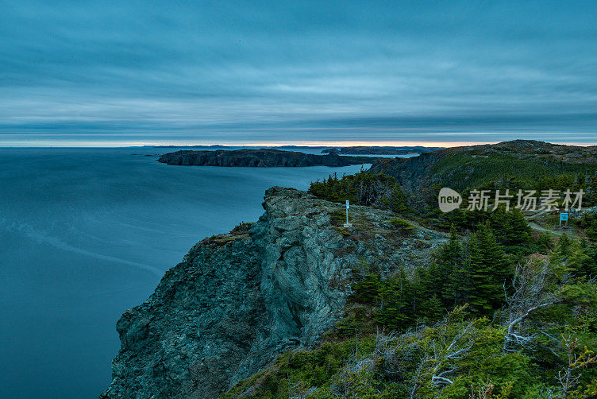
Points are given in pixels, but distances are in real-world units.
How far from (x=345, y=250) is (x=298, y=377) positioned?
1186 centimetres

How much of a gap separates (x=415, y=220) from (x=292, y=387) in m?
29.9

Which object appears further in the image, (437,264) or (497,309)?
(437,264)

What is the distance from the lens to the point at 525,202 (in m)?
43.1

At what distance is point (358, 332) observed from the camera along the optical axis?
15.8 meters

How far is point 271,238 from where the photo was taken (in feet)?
109

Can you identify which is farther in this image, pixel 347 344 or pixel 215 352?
pixel 215 352

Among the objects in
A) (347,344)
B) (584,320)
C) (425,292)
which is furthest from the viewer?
(425,292)

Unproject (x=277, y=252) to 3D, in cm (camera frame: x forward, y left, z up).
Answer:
(3011, 227, -569)

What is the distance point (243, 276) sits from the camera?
119 ft

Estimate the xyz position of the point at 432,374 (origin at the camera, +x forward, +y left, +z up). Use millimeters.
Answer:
(6755, -3180, -4186)

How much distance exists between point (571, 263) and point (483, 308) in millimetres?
4637

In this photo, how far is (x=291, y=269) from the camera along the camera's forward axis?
27.9 m

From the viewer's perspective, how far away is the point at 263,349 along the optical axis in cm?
2699

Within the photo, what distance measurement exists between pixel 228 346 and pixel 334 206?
64.7 feet

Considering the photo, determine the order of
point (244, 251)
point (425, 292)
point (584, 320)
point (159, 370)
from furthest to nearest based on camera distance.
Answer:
point (244, 251) > point (159, 370) > point (425, 292) > point (584, 320)

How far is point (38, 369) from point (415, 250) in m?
55.8

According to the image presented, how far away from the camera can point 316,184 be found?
4703 cm

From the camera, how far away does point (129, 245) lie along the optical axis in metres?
75.9

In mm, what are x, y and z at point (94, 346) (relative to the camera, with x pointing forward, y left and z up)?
(47154, 34325, -24660)

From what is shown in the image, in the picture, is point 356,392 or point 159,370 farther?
point 159,370

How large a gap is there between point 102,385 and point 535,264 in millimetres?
54723

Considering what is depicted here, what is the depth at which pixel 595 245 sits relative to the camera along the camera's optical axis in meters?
19.0
